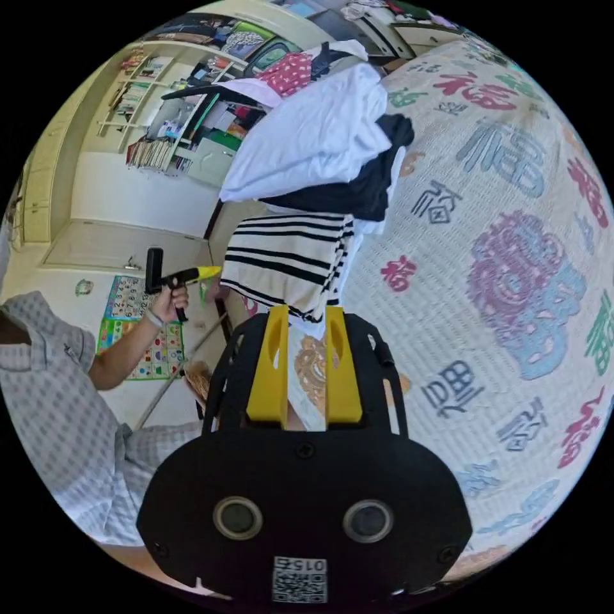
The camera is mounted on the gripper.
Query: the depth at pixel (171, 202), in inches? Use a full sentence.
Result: Pixel (171, 202) has a depth from the camera of 55.7 inches.
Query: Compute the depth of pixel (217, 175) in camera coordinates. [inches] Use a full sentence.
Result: Pixel (217, 175) lies at roughly 46.2 inches from the camera.
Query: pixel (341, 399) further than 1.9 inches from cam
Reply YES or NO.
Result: YES
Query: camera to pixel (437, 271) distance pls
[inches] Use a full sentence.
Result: Pixel (437, 271) appears at a camera distance of 4.4 inches.
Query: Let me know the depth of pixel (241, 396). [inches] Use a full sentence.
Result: From the lens, pixel (241, 396) is about 2.5 inches away.
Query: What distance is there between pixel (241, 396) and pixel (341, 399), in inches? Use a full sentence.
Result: A straight line from pixel (241, 396) to pixel (341, 399) would be 1.5 inches long.
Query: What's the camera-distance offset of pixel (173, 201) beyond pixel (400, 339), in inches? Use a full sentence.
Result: Behind pixel (400, 339), at a greater camera distance, sits pixel (173, 201), by 50.6 inches.
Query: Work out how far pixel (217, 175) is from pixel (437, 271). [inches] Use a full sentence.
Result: Going straight from pixel (217, 175) to pixel (437, 271) covers 70.7 inches.
